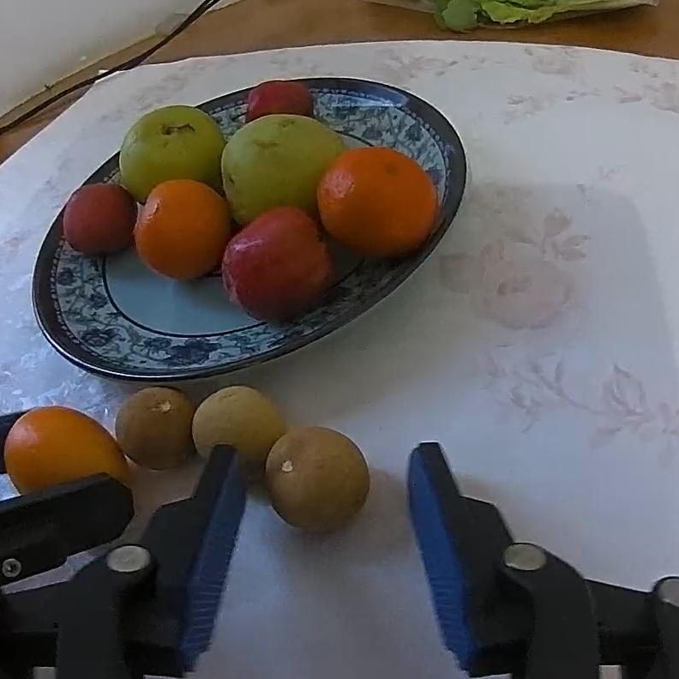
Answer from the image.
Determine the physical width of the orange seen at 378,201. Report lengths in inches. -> Approx. 1.4 inches.
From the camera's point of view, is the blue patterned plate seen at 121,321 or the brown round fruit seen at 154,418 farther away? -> The blue patterned plate.
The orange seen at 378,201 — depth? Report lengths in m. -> Approx. 0.146 meters.
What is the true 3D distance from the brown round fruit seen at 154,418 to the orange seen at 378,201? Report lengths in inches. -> Approx. 3.4 inches.
